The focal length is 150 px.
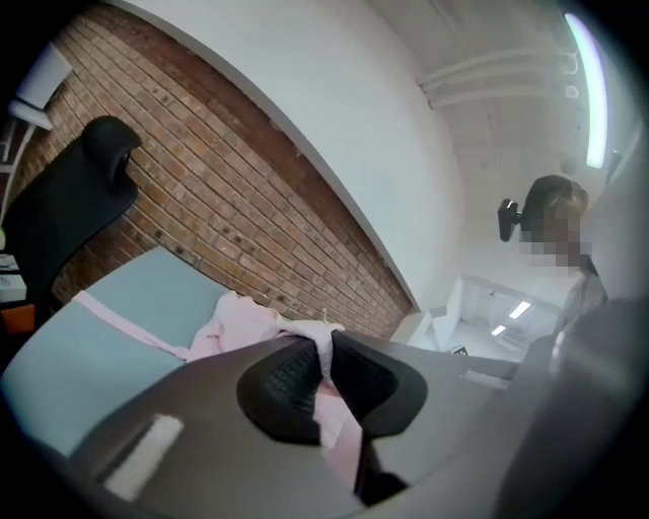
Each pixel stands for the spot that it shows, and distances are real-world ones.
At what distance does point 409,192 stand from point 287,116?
0.82 metres

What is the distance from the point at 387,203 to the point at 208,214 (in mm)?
867

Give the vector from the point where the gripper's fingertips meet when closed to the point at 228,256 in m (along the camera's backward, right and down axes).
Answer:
(-0.472, -0.404, -0.054)

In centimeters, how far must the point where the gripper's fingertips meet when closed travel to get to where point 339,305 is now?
92.2

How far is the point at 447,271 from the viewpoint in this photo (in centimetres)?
159.1

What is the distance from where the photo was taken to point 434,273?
1425mm

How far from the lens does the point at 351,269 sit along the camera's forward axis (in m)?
0.96

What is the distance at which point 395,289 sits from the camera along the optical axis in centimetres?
133.6

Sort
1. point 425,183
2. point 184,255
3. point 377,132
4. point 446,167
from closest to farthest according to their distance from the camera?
point 184,255, point 377,132, point 425,183, point 446,167

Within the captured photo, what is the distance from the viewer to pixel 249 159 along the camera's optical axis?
0.53 meters

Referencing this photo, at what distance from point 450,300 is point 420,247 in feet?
3.22

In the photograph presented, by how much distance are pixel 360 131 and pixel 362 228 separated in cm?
51.4

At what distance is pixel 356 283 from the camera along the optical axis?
101.8cm

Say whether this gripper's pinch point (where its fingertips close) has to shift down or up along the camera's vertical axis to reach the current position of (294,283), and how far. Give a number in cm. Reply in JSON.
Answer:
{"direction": "down", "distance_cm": 8.2}

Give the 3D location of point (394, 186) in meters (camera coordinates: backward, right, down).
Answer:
(-0.792, 0.414, -0.412)

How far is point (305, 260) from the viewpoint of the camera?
776 millimetres

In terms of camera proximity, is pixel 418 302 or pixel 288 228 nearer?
pixel 288 228

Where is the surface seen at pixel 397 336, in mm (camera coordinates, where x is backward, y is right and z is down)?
(-1594, 872, 937)

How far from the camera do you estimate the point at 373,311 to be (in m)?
1.23

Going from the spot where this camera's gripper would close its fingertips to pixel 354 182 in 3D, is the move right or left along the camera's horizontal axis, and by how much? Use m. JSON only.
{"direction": "right", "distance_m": 0.133}

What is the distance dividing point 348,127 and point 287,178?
14.41 inches

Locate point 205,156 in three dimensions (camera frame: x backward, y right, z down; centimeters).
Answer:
(-43.7, -45.2, -38.7)

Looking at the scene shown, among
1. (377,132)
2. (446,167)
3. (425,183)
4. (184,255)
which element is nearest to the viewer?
(184,255)

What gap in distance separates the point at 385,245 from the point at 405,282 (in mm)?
473

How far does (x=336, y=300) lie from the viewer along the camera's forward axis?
3.151 feet

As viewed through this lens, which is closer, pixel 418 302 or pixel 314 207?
pixel 314 207

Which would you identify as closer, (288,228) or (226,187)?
(226,187)
